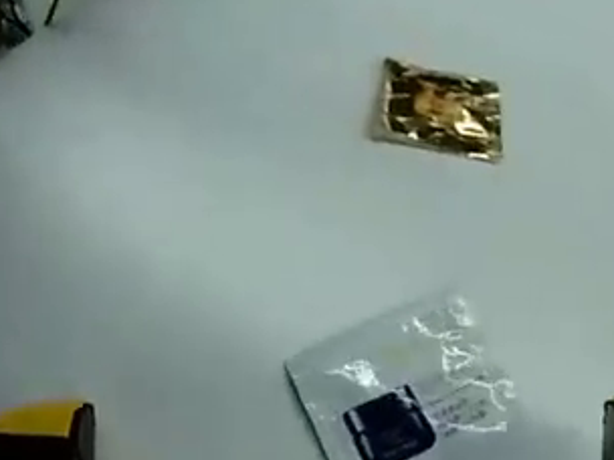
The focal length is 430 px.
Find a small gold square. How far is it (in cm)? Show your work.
Position in the image: (429, 107)
Opposite edges: (381, 98), (500, 122)
Size in pixels = √((500 - 381)² + (122 - 98)²) = 121 px
Actual size ≈ 6.1 cm
Distance from the camera = focal length × actual size / size in pixels = 430 × 6.1 / 121 = 21.7 cm
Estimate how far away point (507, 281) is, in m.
0.152
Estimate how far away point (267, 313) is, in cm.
13.9
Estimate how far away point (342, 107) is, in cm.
20.0
